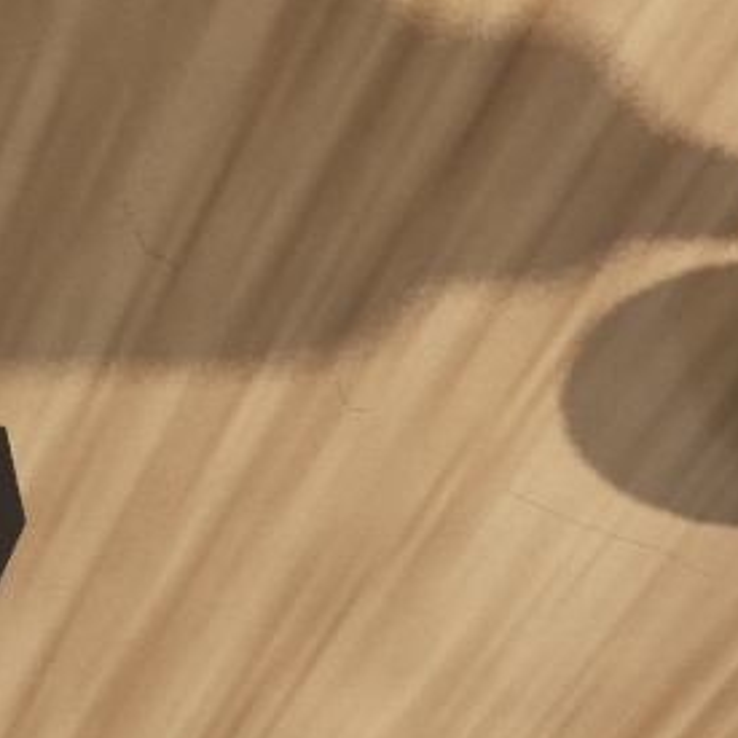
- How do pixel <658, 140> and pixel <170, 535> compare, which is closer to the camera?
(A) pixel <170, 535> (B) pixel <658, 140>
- B
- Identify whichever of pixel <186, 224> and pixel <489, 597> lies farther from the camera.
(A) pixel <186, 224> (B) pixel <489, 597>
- B
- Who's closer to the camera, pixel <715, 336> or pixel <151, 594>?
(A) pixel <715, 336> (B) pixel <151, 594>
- A
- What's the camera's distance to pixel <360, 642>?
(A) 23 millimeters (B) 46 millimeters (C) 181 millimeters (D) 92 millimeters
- C
